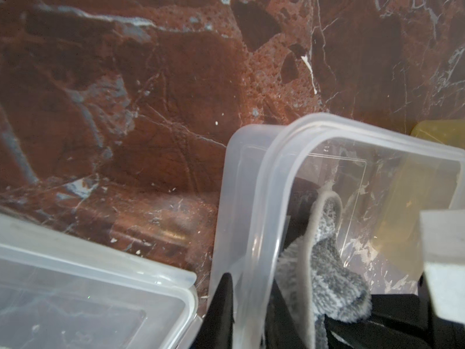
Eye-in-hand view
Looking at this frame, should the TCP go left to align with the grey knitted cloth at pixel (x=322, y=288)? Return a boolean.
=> false
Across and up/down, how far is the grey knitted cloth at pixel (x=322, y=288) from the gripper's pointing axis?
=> right by 4.3 cm, then down by 2.2 cm
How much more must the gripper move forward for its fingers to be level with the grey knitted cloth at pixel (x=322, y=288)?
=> 1.3 cm
